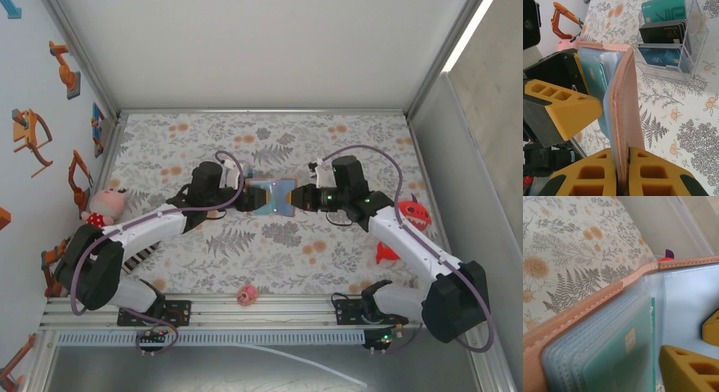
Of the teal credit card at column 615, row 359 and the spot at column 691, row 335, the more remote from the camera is the spot at column 691, row 335.
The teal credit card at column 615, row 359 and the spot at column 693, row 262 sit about 77 millimeters from each other.
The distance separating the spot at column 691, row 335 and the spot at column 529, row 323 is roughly 203 millimeters.
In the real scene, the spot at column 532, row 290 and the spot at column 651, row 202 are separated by 632 millimeters, point to point.
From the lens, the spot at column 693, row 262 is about 105 millimeters away.
